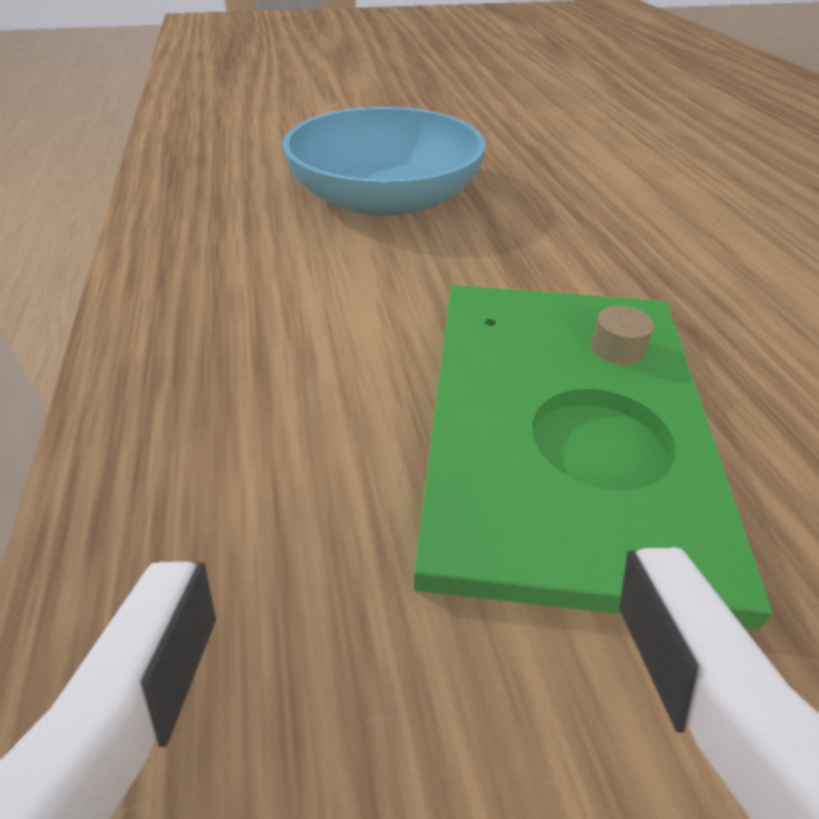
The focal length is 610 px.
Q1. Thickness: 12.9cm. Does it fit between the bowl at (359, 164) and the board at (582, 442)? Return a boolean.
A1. False

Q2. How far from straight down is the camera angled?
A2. 46°.

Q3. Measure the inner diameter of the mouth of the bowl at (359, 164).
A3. 10.3cm.

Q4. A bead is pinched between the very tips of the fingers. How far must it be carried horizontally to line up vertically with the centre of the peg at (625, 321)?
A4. 14.7cm.

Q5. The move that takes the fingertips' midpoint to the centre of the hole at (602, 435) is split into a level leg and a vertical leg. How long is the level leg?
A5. 10.0cm.

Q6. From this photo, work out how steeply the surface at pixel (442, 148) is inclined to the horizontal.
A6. 50°.

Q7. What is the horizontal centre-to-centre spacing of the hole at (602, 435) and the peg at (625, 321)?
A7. 4.9cm.

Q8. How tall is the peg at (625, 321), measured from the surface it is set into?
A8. 1.2cm.

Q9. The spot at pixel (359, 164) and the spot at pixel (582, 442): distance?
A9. 24.6cm.

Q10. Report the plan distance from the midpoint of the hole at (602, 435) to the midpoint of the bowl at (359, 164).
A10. 21.8cm.

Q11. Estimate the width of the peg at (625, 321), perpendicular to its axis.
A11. 2.0cm.

